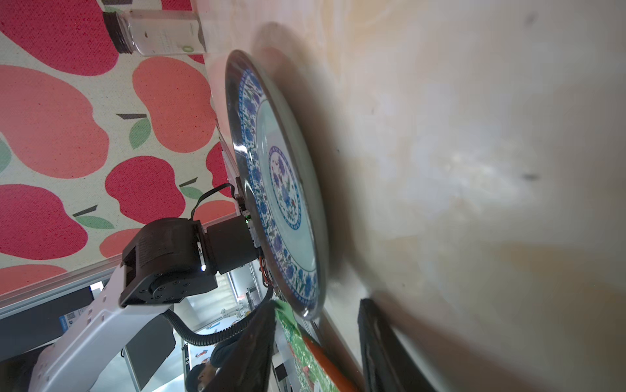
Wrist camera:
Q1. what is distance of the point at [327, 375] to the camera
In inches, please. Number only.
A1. 5.0

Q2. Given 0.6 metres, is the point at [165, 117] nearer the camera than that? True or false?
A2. True

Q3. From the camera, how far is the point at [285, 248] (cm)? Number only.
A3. 17.1

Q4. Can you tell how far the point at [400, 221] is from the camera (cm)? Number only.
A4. 6.4

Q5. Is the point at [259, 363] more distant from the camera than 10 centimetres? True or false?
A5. False

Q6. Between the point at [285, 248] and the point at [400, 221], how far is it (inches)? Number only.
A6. 4.8

